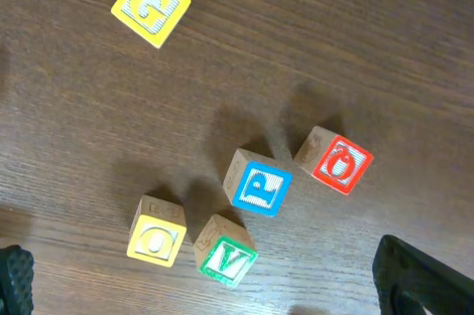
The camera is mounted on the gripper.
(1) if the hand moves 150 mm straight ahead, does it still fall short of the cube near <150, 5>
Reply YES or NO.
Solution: NO.
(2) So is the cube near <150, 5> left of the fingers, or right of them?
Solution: Left.
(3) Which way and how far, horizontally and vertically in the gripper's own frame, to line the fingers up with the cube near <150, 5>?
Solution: 21 mm left / 64 mm up.
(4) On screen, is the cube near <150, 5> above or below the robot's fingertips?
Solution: Above.
